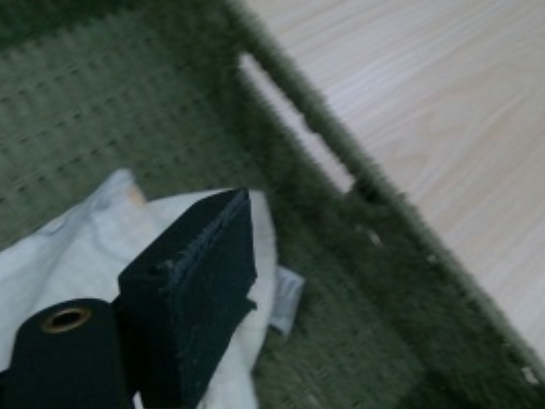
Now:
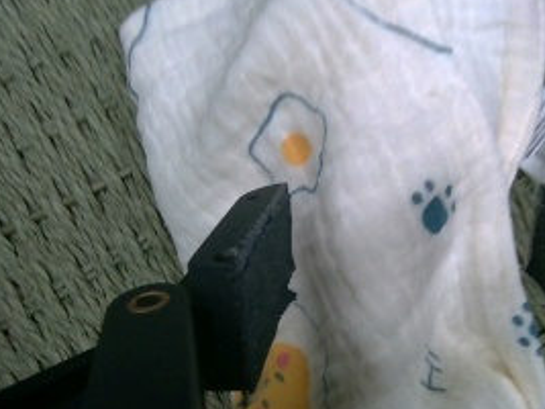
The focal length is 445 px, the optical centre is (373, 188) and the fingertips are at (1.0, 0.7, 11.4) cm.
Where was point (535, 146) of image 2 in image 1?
[283, 310]
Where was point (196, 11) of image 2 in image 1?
[9, 268]
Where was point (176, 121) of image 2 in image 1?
out of view
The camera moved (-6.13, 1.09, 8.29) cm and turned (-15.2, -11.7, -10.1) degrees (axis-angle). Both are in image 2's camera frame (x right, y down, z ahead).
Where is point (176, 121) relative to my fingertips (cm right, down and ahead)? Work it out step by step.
Same point in image 1: out of view, so can't triangulate
Estimated depth ≈ 12.3 cm
Right of the camera = (x - centre x) * depth / focal length = (176 - 373) * 12.3 / 445 = -5.4 cm
Down from the camera = (y - centre y) * depth / focal length = (121 - 188) * 12.3 / 445 = -1.9 cm
Offset = (right, down, depth) - fingertips = (-5.4, -1.9, 12.3) - (1.0, 0.7, 11.4) = (-6.4, -2.6, 0.9) cm
Would the fingertips close on that exact spot? no
